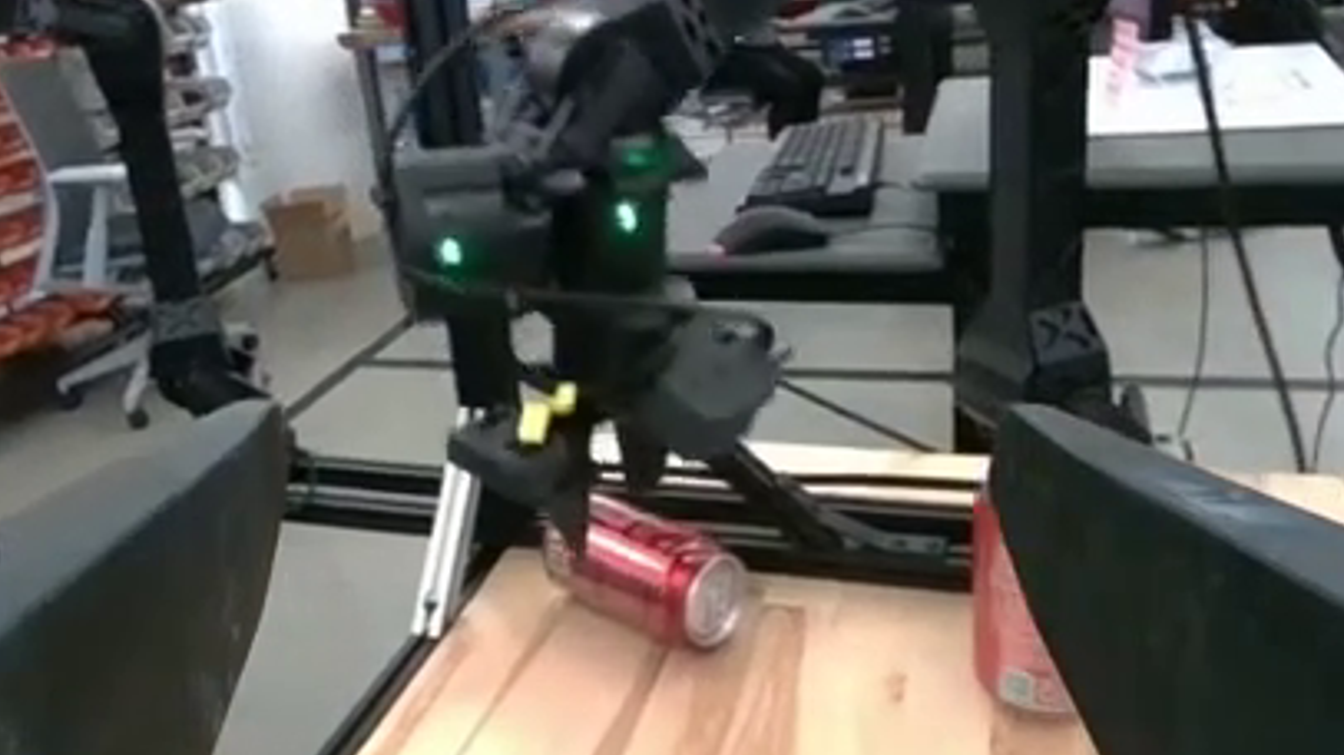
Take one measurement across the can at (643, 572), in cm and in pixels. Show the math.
Actual span ≈ 6.6 cm
Edge pixels: (620, 622), (668, 520)
Span in pixels = √((668 - 620)² + (622 - 520)²) = 113 px
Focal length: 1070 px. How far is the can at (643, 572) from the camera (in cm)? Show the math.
Depth = focal length × actual span / span in pixels = 1070 × 6.6 / 113 = 62.5 cm
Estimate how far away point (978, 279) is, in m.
1.061
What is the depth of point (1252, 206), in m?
1.009
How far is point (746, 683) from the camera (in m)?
0.603
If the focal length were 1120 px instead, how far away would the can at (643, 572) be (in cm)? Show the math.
Depth = focal length × actual span / span in pixels = 1120 × 6.6 / 113 = 65.4 cm
